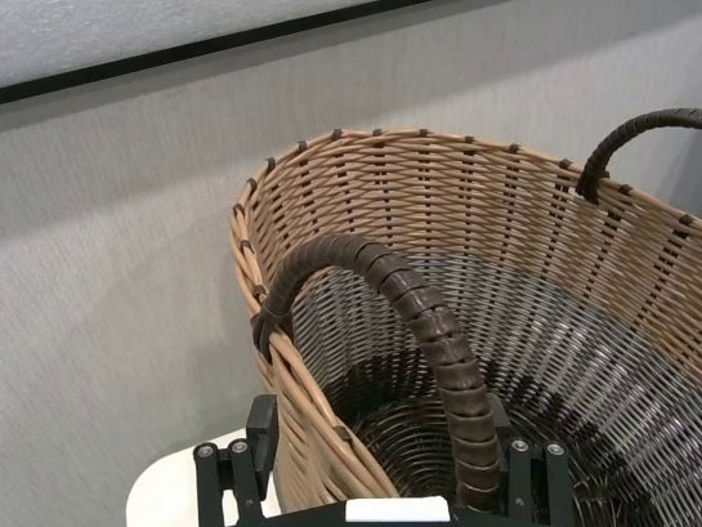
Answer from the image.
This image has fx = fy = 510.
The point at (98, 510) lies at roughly 25.9 in from the camera.
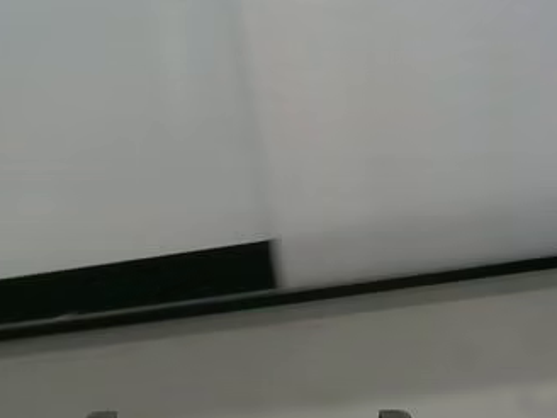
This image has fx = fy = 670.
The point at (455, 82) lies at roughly 22.6 in from the camera.
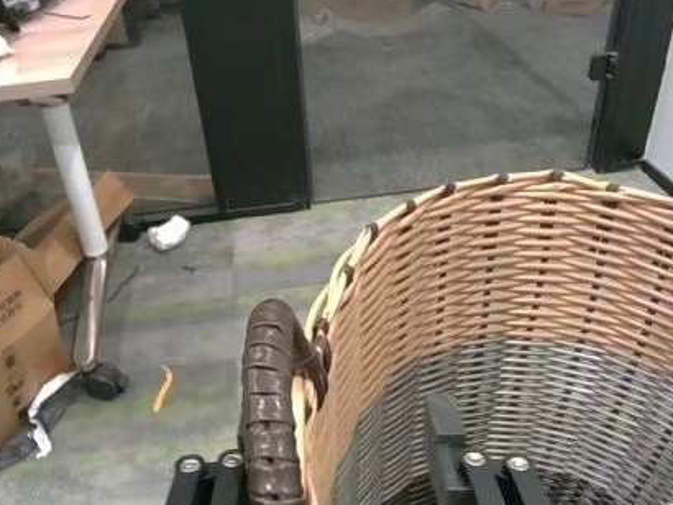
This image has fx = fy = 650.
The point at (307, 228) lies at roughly 74.7 in from the camera.
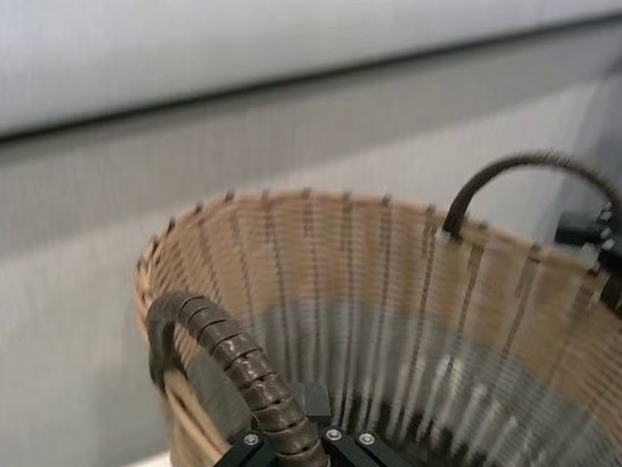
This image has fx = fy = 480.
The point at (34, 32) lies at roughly 14.5 in from the camera.
